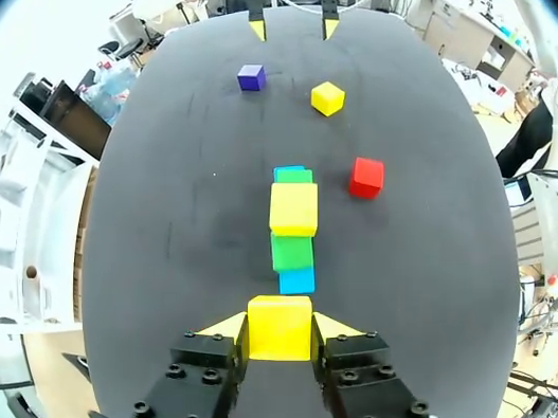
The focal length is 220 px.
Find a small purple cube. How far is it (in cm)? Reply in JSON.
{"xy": [251, 75], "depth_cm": 25.6}
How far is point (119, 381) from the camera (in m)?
0.205
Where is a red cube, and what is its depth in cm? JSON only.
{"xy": [366, 181], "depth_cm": 20.6}
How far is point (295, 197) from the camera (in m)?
0.147
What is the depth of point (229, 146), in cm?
26.4
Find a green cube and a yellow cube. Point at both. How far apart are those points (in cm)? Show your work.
Green cube: pixel (291, 252), depth ≈ 16.5 cm
Yellow cube: pixel (293, 207), depth ≈ 14.6 cm
Difference across the image ≈ 3.1 cm
Depth difference = 16.5 − 14.6 = 1.9 cm
Distance = √(difference across the image² + depth difference²) = √(3.1² + 1.9²) = 3.6 cm
